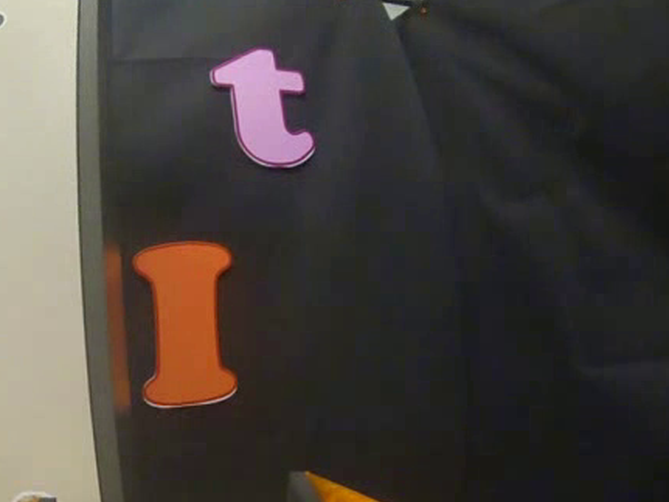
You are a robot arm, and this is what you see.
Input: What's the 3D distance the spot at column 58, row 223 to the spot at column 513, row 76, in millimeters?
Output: Approximately 873 mm
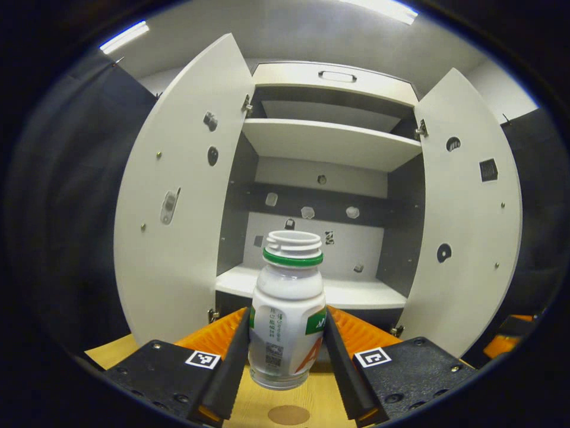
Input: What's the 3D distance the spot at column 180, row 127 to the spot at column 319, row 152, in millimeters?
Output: Approximately 449 mm
